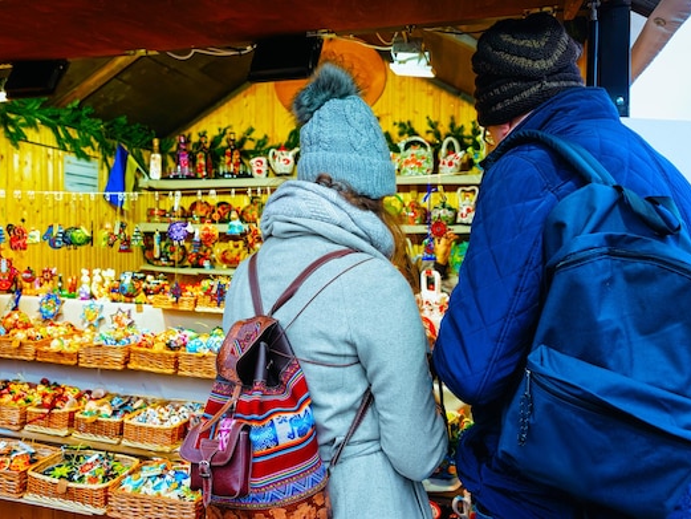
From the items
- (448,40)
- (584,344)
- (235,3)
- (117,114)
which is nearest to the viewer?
(584,344)

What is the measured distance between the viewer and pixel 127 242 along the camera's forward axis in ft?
13.4

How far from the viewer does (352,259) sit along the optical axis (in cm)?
107

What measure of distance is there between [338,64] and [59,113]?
14.3 ft

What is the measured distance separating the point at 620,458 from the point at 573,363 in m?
0.13

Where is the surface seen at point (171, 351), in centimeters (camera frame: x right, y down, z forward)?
(-84, 44, 260)

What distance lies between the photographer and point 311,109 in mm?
1200

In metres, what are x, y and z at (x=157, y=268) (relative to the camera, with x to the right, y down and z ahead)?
(-1.86, 0.09, 5.28)

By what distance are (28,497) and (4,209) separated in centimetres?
271

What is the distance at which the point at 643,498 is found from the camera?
72cm

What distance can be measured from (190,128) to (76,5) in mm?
4272

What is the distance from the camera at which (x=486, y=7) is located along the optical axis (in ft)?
6.38

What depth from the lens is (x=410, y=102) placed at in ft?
18.2

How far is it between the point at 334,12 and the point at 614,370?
1771 mm

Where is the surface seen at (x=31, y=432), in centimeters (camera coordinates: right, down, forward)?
(-156, 85, 264)

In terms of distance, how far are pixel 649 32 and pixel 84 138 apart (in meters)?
4.77

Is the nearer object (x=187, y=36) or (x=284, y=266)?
(x=284, y=266)

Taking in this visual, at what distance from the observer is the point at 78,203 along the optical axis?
5.09m

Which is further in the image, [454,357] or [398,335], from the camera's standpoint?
[398,335]

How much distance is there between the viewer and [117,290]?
332cm

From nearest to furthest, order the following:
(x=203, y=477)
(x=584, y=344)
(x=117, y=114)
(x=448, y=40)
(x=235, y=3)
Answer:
(x=584, y=344), (x=203, y=477), (x=235, y=3), (x=448, y=40), (x=117, y=114)

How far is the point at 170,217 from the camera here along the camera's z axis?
5014 millimetres

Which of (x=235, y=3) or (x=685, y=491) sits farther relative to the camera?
(x=235, y=3)
